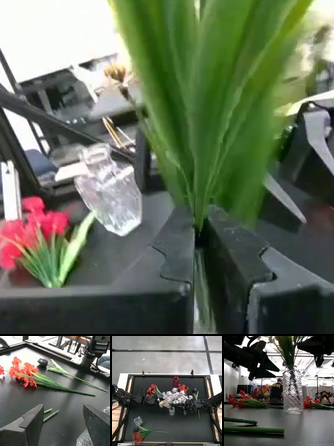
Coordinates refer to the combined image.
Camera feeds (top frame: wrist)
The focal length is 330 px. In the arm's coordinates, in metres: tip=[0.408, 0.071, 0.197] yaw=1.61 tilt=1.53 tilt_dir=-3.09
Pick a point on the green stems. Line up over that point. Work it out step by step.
Green stems: at (197, 92)
Going straight down, the gripper lands at: (205, 217)
Gap right in the image ≈ 0.007 m (as if seen from straight overhead; perspective puts the point's pixel left of the landing spot)
Gap up in the image ≈ 0.011 m
Image right, in the arm's axes = (cos(yaw), sin(yaw)) = (cos(1.61), sin(1.61)) = (-0.039, 0.999)
Image up, in the arm's axes = (-sin(yaw), cos(yaw)) = (-0.999, -0.039)
Move = gap right · image right + gap up · image up = 0.007 · (-0.039, 0.999) + 0.011 · (-0.999, -0.039) = (-0.011, 0.007) m
Goal = tip + move = (0.408, 0.071) + (-0.011, 0.007) = (0.397, 0.078) m
Distance to move = √((-0.011)² + 0.007²) = 0.013 m
Lined up to begin with (within 0.02 m)? 0.013 < 0.02, so yes
